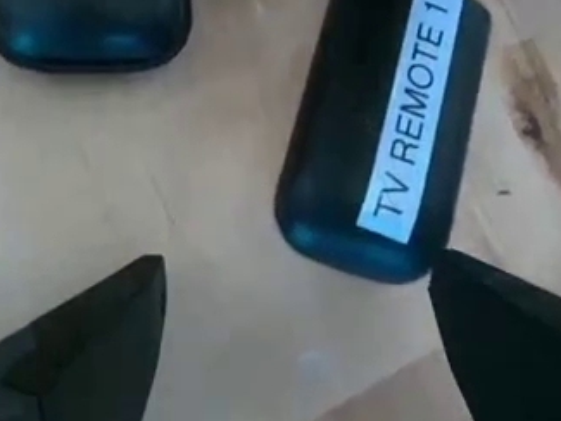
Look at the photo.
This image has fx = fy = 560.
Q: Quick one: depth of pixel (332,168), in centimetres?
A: 11.9
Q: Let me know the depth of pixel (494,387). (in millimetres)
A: 88
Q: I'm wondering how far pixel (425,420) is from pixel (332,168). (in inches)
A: 2.3
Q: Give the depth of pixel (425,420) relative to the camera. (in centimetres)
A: 12.5
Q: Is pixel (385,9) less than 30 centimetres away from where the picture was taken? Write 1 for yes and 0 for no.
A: 1
